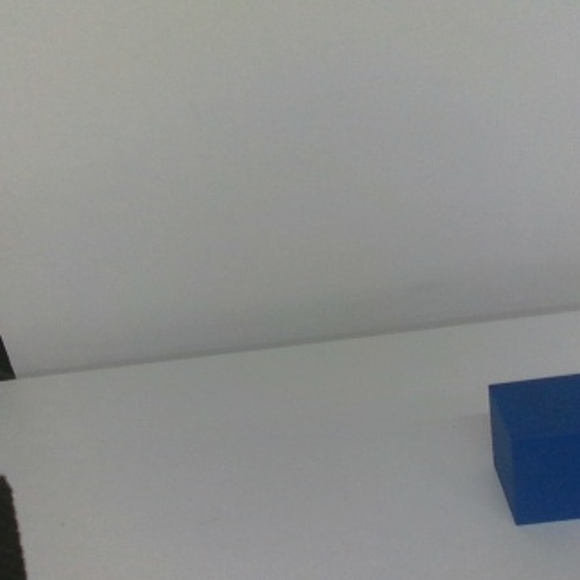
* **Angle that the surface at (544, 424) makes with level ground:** 5 degrees
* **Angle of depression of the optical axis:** 22 degrees
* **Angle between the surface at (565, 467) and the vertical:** 0 degrees
